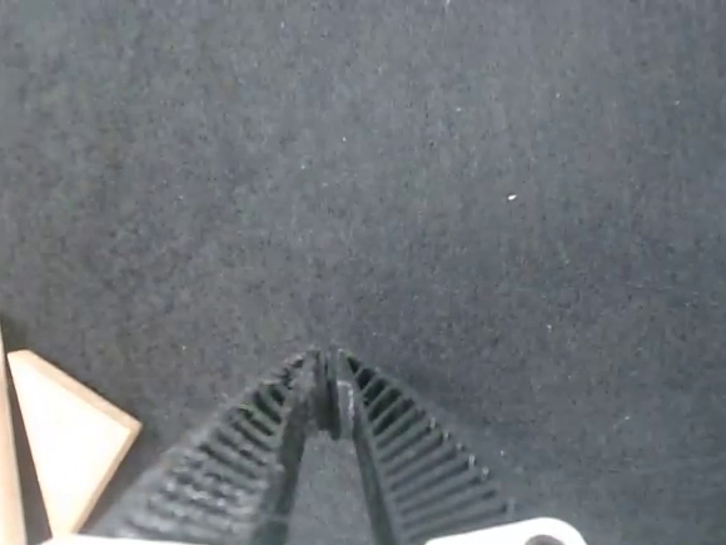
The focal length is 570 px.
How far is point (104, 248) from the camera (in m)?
0.141
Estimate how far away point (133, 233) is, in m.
0.140
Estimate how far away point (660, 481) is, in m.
0.139
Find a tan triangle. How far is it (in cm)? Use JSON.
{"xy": [81, 437], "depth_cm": 13.8}
